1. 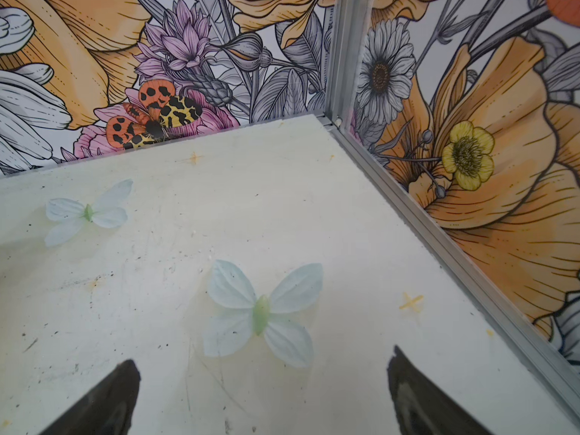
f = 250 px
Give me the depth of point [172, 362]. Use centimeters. Looks like 18.0 centimeters.
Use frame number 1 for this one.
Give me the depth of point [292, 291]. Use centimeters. 22.2 centimeters.
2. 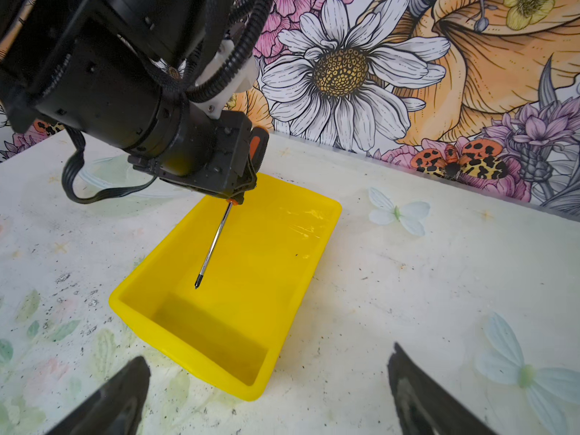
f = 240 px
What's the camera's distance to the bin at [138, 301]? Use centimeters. That's 25.8 centimeters.
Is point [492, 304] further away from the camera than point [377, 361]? Yes.
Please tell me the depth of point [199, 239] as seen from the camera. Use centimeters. 33.4 centimeters or so.
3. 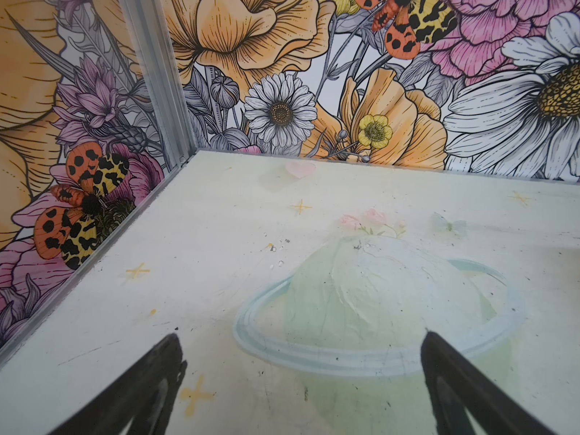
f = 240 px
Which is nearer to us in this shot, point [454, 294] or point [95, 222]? Point [454, 294] is the nearer one.
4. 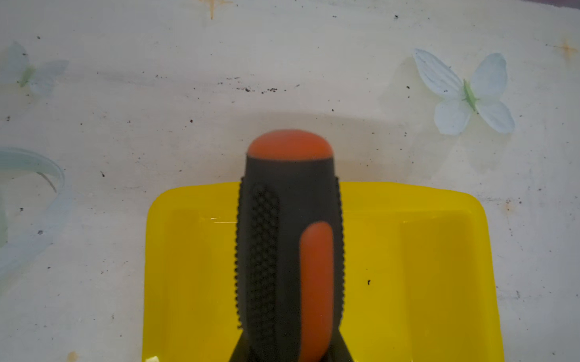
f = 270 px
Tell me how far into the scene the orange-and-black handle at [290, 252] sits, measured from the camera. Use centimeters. Estimated at 5.9 centimeters.
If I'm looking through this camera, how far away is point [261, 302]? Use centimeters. Approximately 6.2 centimeters.
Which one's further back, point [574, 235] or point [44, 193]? Point [574, 235] is deeper.
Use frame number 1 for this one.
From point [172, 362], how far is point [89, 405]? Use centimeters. Around 13.3 centimeters, point to point.
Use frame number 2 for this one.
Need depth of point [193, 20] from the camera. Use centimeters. About 12.1 centimeters.
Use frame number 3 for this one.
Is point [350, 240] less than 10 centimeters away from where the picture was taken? No.
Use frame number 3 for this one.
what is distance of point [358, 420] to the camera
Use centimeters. The camera is 16.9 centimeters from point [358, 420].
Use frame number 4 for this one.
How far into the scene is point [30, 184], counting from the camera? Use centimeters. The camera is 18.5 centimeters from point [30, 184].
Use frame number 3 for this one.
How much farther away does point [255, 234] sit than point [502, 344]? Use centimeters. Just about 10.0 centimeters.
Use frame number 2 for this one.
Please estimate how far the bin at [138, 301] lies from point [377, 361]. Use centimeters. It comes to 28.2 centimeters.
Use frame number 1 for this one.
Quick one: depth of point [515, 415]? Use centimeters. It's roughly 17.2 centimeters from the lens.
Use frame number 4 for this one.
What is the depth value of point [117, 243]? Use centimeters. I'd estimate 18.6 centimeters.
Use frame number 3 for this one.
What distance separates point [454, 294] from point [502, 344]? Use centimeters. Approximately 4.9 centimeters.
